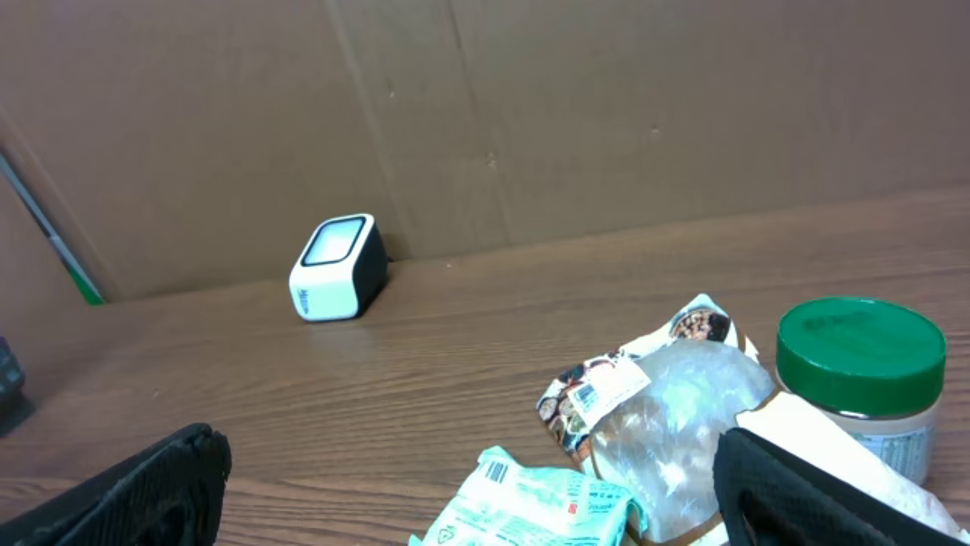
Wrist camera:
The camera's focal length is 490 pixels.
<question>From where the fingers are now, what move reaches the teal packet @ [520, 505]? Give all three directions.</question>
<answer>2.1 centimeters right, 16.0 centimeters down and 12.1 centimeters forward.</answer>
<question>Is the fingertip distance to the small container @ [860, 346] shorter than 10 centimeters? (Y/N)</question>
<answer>N</answer>
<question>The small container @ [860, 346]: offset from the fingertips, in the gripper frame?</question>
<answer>17.8 centimeters right, 5.7 centimeters down and 12.3 centimeters forward.</answer>
